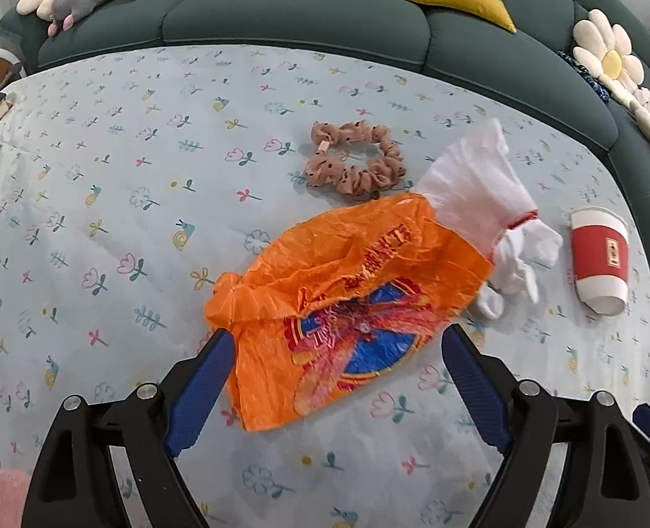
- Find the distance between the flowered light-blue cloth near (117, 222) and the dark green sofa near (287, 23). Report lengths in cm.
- 63.3cm
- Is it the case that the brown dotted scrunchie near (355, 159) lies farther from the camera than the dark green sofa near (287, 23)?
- no
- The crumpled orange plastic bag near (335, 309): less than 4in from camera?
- no
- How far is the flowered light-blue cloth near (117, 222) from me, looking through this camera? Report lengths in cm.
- 17.3cm
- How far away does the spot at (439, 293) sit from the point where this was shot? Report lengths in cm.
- 15.3cm
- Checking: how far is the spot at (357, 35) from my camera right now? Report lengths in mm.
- 534mm
